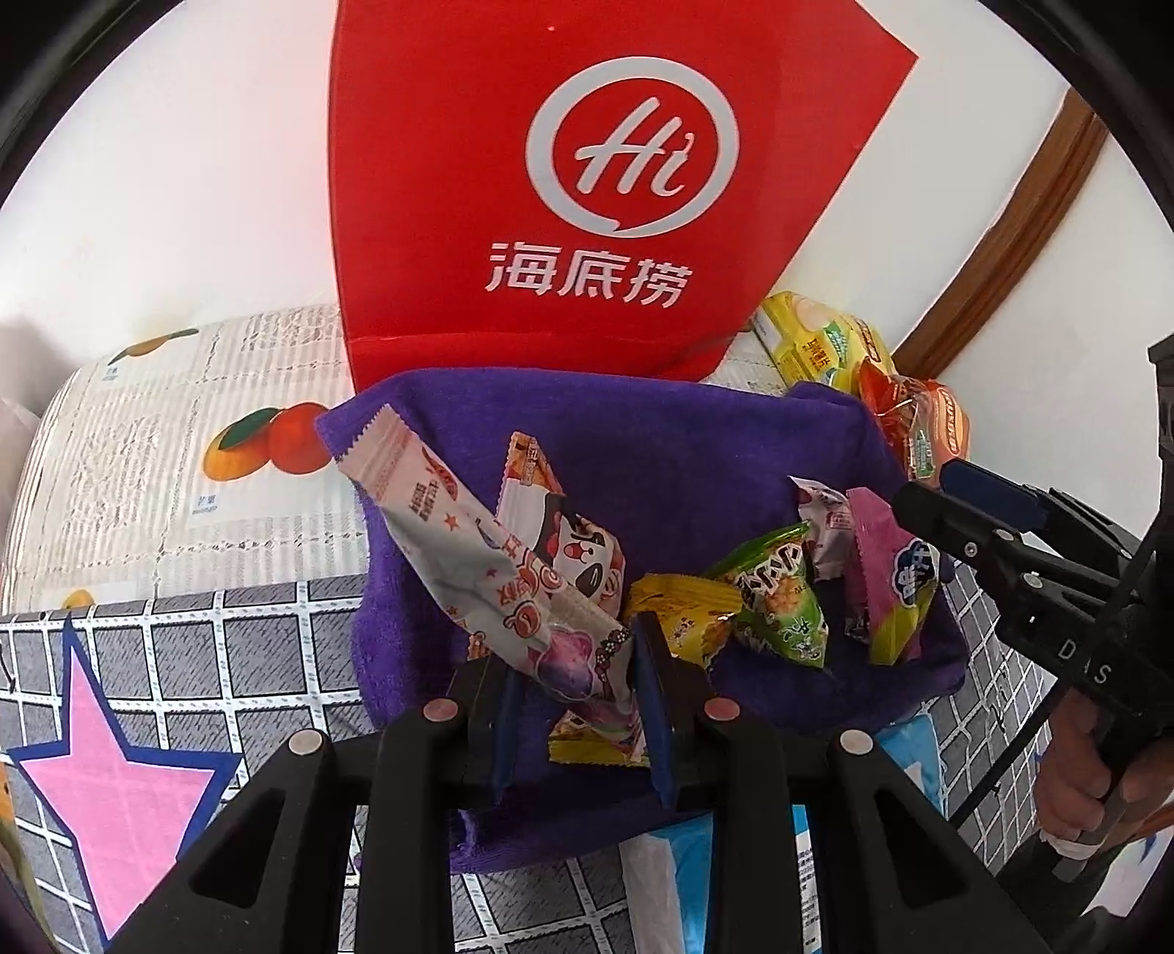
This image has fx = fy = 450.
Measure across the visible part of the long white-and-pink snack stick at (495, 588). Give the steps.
Physical span ≈ 2.1 cm
Edge pixels: (460, 625), (530, 552)
Span in the image = sqrt((530 - 460)^2 + (625 - 552)^2) = 101 px
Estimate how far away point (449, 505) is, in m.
0.082
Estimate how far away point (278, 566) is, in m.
0.168
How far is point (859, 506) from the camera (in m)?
0.199
